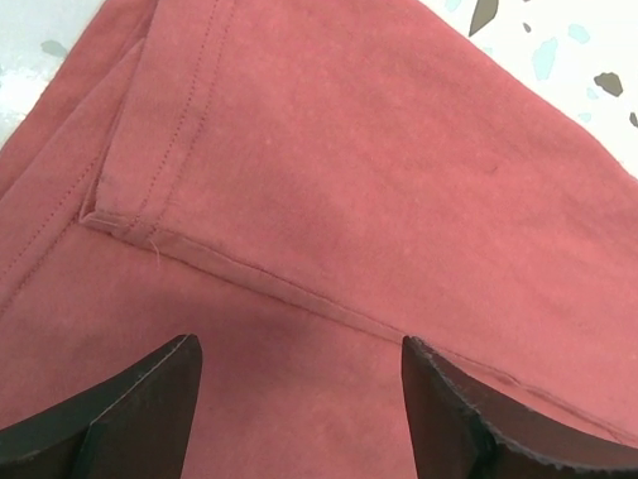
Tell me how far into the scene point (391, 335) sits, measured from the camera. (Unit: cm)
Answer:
20.3
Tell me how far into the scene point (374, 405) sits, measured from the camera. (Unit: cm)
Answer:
20.1
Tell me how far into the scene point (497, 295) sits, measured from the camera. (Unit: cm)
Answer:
22.0
